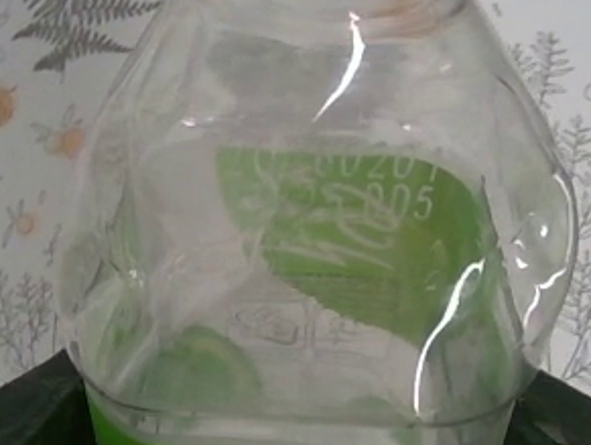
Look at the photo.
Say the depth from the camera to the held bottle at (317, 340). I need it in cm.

It's about 8.0 cm away.

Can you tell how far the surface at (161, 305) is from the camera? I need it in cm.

Somewhere near 8.3 cm.

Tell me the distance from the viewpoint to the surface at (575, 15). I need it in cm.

Close to 32.2 cm.

